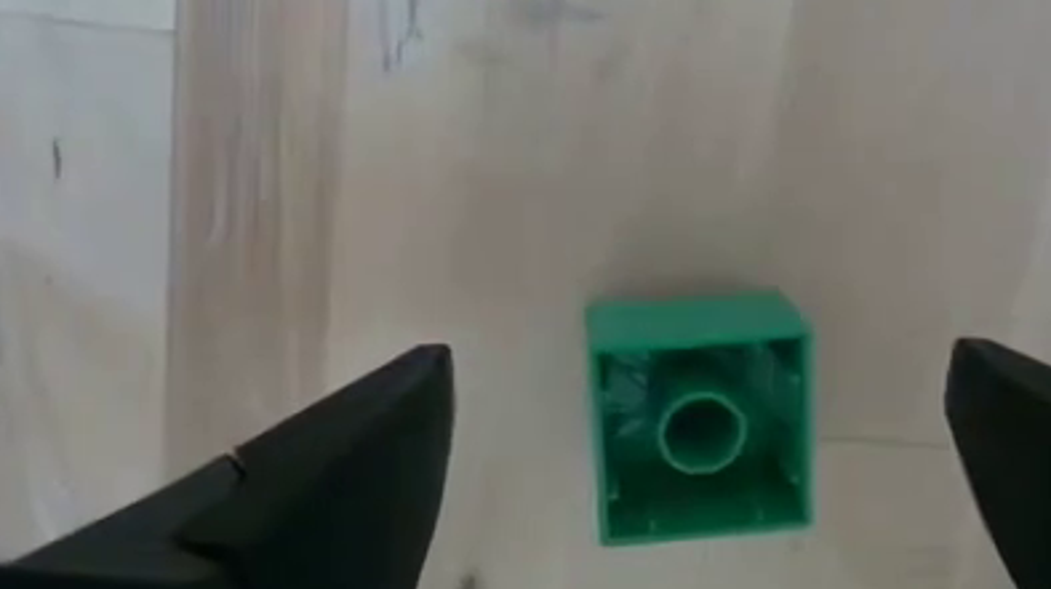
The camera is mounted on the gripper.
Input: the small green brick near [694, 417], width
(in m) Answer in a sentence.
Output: Measured across, the small green brick near [694, 417] comes to 0.031 m.
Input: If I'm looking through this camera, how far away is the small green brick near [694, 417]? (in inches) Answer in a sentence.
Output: The distance between the lens and the small green brick near [694, 417] is 5.0 in.
